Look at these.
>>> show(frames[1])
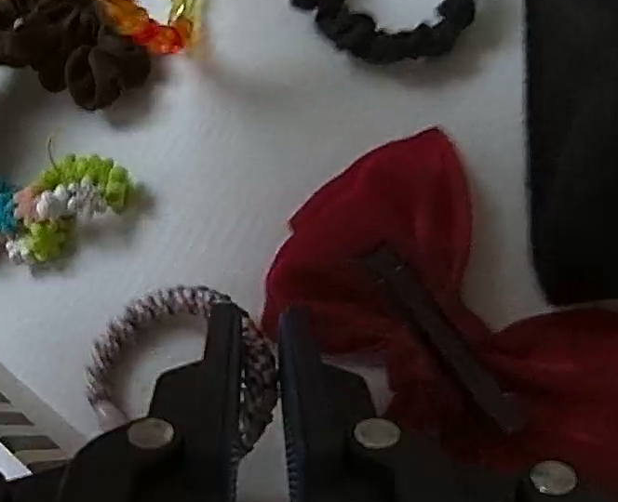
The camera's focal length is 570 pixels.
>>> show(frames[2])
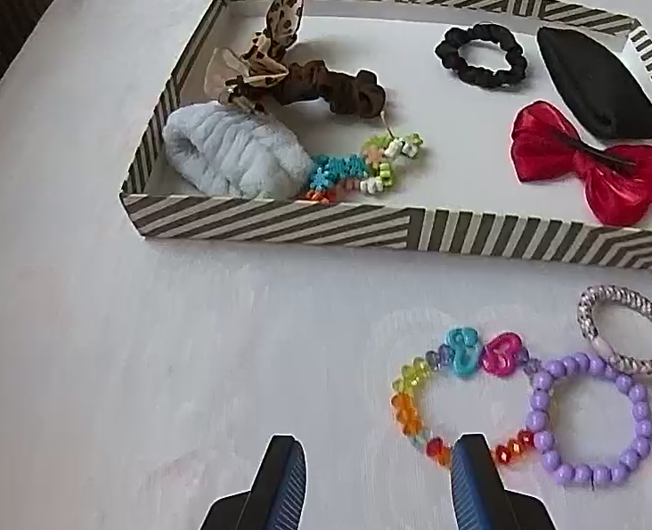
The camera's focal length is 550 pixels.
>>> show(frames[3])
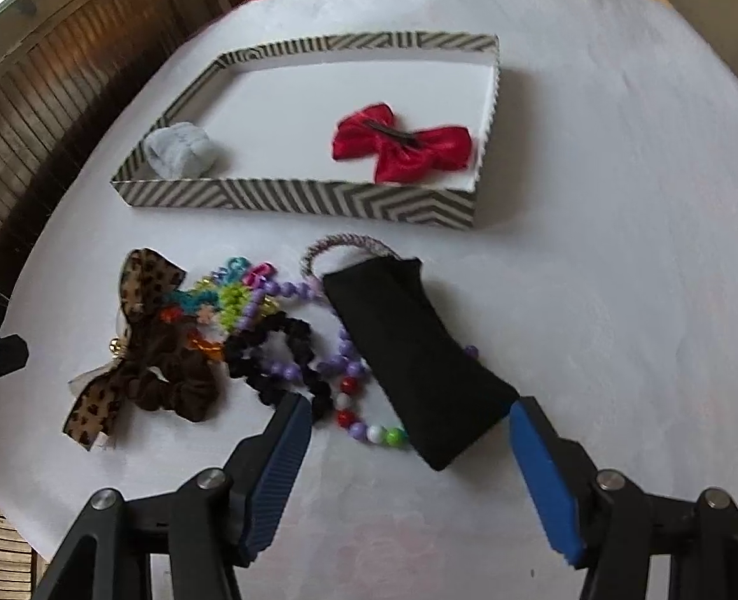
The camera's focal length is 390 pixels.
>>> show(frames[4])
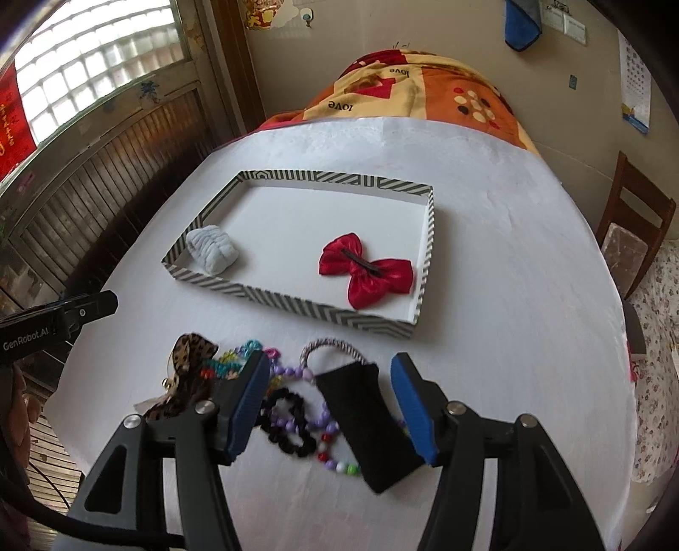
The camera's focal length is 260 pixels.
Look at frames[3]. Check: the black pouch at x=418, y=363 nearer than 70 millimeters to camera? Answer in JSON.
{"estimate": false}
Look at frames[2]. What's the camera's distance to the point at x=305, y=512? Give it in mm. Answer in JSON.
{"estimate_mm": 211}
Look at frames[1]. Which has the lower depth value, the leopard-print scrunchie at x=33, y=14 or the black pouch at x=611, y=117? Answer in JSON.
{"estimate": "black pouch"}
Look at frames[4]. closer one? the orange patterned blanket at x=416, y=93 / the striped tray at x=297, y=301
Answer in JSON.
{"estimate": "striped tray"}
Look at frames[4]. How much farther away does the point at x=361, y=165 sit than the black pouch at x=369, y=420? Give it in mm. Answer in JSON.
{"estimate_mm": 231}
